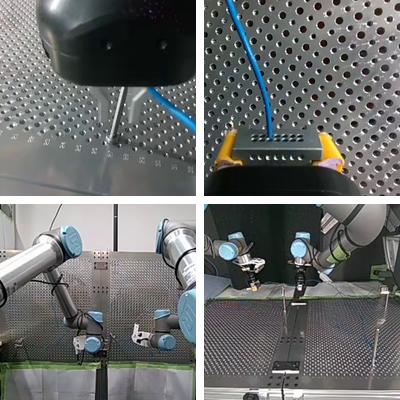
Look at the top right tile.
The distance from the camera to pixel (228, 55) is 29.9 centimetres.
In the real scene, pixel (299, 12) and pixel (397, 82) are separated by 13.5 centimetres, point to point.
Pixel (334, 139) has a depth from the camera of 31.0 centimetres.
